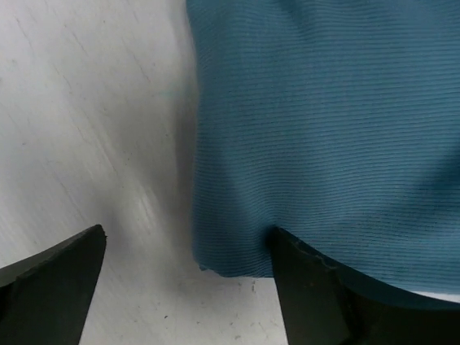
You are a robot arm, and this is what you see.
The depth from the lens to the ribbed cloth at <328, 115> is 5 inches.
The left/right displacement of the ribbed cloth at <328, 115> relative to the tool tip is 2 inches to the right.
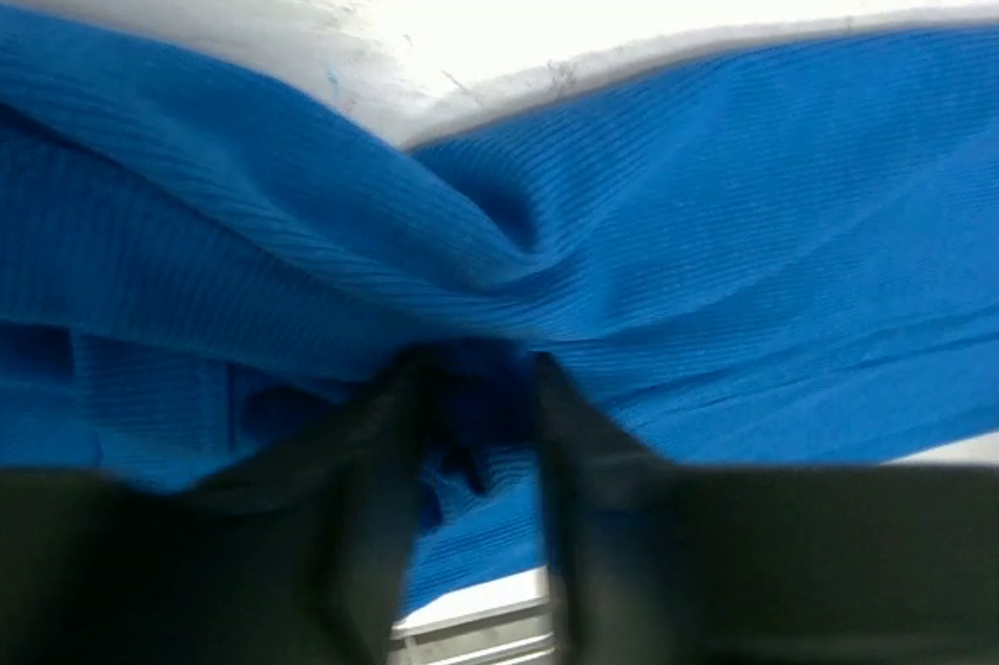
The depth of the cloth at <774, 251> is 6 inches.
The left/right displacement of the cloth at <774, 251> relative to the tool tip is 3 inches to the right.
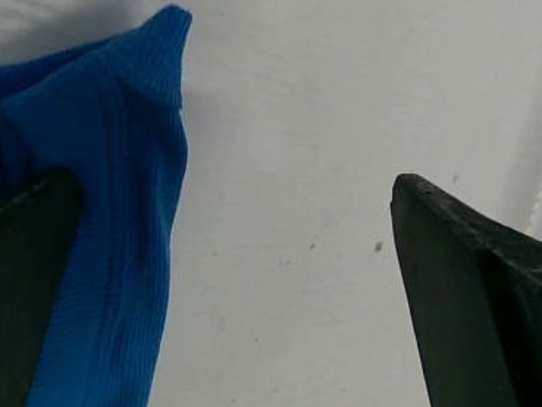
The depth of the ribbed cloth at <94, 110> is 6 inches.
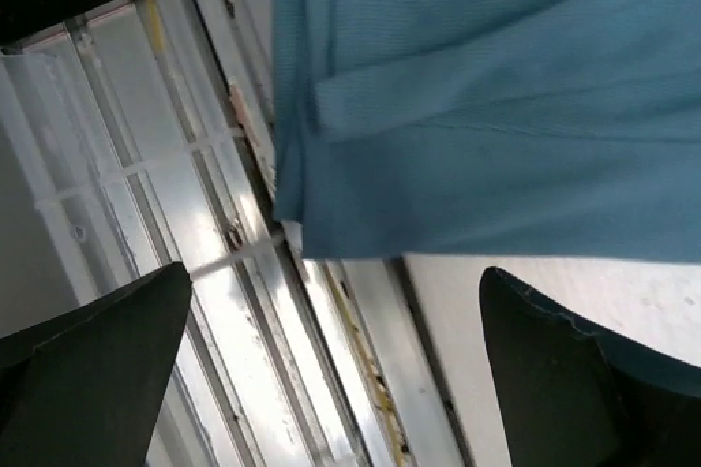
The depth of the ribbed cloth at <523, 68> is 7 inches.
